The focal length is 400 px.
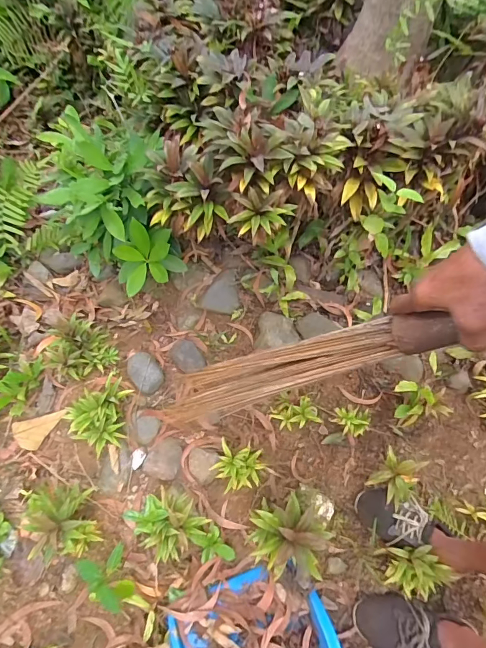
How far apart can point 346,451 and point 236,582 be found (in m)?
0.386

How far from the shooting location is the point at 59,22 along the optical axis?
1.395 m

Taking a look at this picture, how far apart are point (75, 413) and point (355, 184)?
80.5 cm

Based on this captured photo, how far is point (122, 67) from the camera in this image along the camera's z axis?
3.124ft

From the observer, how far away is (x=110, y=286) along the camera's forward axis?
119.5cm

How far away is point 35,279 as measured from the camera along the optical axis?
1.216 metres

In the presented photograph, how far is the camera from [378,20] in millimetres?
1127

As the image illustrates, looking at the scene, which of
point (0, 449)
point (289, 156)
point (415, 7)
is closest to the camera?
point (289, 156)

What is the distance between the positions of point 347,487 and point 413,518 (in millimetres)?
152

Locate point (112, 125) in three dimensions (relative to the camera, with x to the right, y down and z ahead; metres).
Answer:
(-0.503, -0.765, 1.551)

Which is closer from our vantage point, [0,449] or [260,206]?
[260,206]

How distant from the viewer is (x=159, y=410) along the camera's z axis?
3.315 feet

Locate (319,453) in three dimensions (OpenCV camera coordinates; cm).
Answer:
(19.0, 32.0, 99.4)

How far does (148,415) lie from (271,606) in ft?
1.598

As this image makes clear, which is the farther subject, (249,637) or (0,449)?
(0,449)

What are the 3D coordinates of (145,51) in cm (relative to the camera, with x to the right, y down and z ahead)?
(-22.2, -61.5, 90.8)

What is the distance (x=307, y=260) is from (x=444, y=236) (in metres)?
0.443

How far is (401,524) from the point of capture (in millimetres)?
855

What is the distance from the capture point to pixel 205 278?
1.192 meters

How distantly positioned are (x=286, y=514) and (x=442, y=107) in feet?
2.842

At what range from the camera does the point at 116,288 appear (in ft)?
3.909

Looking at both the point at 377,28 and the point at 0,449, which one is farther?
the point at 377,28

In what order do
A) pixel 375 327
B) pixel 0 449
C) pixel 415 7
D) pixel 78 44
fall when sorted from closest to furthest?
pixel 375 327, pixel 0 449, pixel 415 7, pixel 78 44
